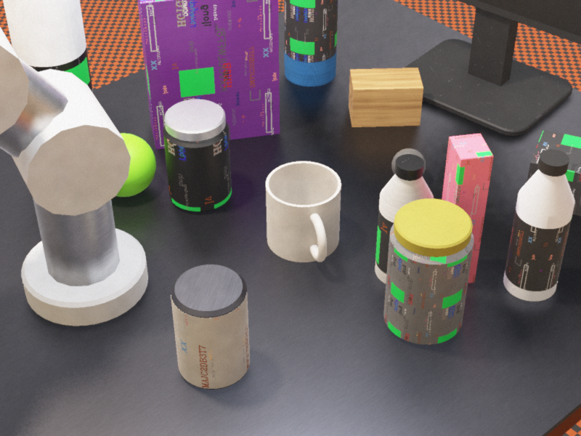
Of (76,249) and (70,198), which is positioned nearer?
(70,198)

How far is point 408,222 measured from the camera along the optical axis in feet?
3.346

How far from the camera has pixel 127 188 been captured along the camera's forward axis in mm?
1244

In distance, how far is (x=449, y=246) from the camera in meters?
0.994

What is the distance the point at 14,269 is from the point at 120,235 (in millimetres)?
130

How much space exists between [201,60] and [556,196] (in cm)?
48.7

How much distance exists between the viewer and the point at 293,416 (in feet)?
3.300

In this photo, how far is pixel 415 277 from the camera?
1018 millimetres

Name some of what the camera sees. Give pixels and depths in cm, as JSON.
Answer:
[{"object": "bottle", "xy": [540, 229], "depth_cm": 106.7}, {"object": "mug", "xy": [303, 222], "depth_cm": 114.5}]

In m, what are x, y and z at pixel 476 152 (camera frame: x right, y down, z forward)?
(0.191, -0.067, 1.047)

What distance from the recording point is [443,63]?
150.8 centimetres

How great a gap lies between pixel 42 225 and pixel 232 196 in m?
0.286

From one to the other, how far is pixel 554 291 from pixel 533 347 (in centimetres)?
9.2

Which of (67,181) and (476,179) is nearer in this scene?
(67,181)

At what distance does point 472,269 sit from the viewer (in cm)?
114.1

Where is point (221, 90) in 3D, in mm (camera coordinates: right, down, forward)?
(-89, -165, 1322)

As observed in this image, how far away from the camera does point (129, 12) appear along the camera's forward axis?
3.486 meters
